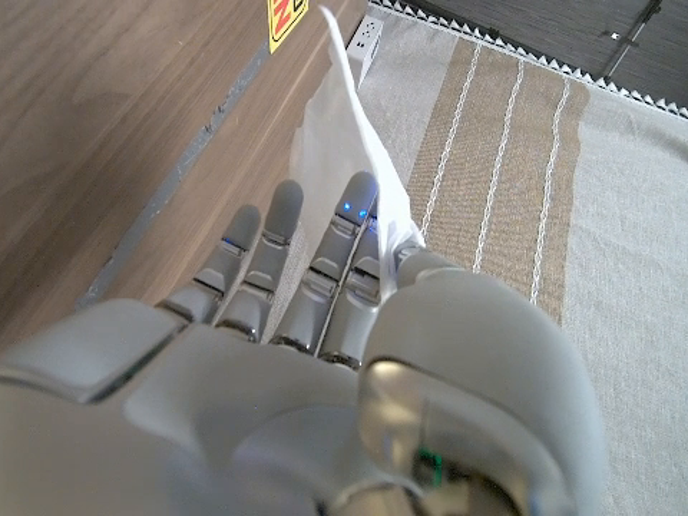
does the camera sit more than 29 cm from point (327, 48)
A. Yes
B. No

A

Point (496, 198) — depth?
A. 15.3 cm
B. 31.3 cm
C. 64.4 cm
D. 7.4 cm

C

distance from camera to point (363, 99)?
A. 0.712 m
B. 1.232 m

A

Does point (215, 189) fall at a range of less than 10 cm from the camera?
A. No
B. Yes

A

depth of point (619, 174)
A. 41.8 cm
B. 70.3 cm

B

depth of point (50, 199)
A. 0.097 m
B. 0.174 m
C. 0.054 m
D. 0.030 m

B

